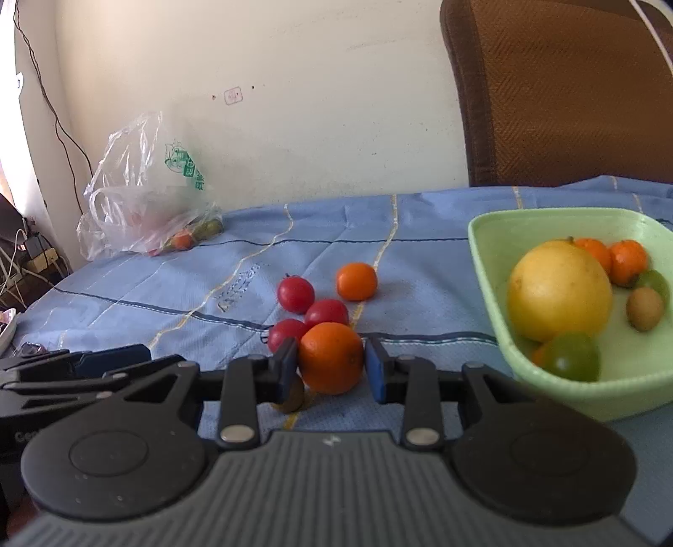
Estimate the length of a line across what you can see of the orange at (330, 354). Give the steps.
Real span ~ 3.4 cm
Edges: (328, 394), (333, 322)
Span in pixels = sqrt((333 - 328)**2 + (394 - 322)**2) = 72 px
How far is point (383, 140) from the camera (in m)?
0.388
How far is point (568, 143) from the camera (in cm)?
27.3
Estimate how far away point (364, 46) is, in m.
0.325
